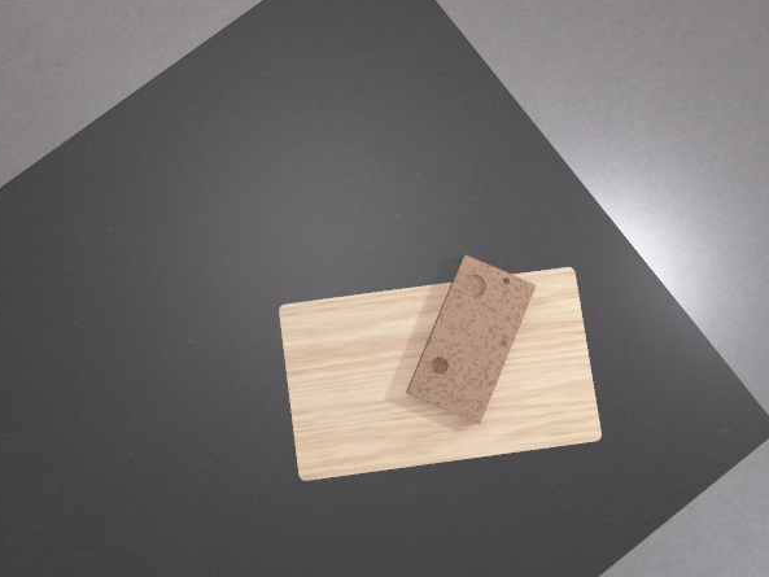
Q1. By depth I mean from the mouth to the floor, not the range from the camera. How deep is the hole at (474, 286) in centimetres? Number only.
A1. 0.5

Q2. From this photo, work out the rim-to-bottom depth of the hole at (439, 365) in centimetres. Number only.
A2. 1.0

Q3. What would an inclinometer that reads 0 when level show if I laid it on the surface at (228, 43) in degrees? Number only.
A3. 0

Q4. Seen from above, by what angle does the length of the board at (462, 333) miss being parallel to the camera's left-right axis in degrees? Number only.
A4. 67

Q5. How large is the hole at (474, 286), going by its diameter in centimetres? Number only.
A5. 2.9

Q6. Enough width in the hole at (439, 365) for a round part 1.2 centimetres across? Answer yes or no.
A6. Yes.

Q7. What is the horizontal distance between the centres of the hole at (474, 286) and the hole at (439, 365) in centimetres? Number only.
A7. 10.7

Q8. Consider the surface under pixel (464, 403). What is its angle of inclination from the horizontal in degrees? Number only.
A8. 0

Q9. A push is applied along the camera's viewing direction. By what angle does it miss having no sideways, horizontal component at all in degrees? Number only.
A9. 5

